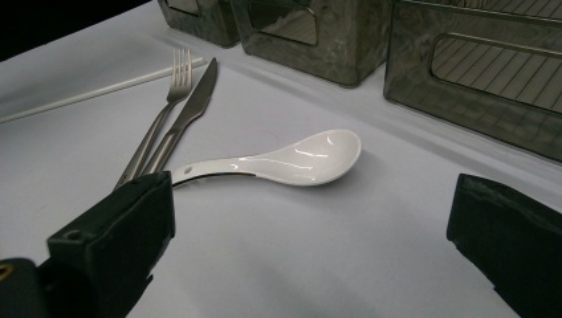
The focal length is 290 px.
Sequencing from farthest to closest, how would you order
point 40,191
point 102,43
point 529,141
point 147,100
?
1. point 102,43
2. point 147,100
3. point 40,191
4. point 529,141

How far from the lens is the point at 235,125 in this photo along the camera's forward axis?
239 millimetres

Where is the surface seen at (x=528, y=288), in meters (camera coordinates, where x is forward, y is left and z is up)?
(0.063, -0.054, -0.028)

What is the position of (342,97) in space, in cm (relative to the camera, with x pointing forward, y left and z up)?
(23.9, -5.1, 5.1)

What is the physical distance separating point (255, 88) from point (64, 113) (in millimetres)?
209

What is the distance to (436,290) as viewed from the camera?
13.2 cm

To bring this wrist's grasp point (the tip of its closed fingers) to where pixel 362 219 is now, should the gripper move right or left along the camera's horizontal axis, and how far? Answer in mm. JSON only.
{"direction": "right", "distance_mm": 37}

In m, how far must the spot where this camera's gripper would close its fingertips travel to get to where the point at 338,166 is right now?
0.073

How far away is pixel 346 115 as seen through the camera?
22.3 centimetres

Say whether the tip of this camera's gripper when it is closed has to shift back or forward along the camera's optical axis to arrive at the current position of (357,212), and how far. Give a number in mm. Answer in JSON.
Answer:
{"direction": "forward", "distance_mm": 53}

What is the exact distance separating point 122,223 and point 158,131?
0.672 ft

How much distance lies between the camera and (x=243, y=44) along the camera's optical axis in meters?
0.314

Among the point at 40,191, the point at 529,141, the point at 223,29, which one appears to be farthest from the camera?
the point at 223,29

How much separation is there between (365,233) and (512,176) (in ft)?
0.302

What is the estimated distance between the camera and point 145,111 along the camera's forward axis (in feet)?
0.909

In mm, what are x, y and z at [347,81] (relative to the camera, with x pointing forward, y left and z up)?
(242, -56, 65)

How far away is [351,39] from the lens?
21.6 centimetres

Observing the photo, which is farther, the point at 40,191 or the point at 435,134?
the point at 40,191

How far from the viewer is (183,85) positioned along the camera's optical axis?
292mm

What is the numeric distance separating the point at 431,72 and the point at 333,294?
0.493ft

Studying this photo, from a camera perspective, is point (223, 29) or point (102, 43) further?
point (102, 43)

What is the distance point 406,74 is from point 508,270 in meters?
0.163

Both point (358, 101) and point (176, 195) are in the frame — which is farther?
point (358, 101)

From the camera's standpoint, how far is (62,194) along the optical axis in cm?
22.0

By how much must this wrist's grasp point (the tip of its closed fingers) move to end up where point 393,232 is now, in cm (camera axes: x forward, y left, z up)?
(4.1, -5.1, -3.3)

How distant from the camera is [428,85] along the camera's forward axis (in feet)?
0.635

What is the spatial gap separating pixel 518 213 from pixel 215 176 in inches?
6.77
